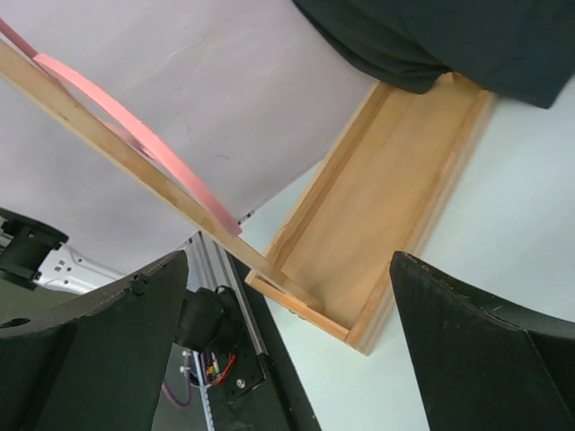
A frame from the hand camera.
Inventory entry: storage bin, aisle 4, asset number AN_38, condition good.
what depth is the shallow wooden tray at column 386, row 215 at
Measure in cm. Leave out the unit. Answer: 59.6
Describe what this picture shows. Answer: A shallow wooden tray lies on a white surface with dark cloth over one end, while a long wooden strip with a pink band reaches in from the upper left and two black gripper fingers show at the bottom.
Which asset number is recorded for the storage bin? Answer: The storage bin's asset number is AN_38.
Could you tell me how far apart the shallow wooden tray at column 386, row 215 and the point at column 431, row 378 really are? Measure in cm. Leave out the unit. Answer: 50.6
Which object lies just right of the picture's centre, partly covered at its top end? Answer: A shallow wooden tray
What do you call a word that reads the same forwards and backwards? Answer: A palindrome
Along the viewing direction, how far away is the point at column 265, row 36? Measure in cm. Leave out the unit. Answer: 64.7
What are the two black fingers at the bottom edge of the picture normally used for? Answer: Gripping and holding objects
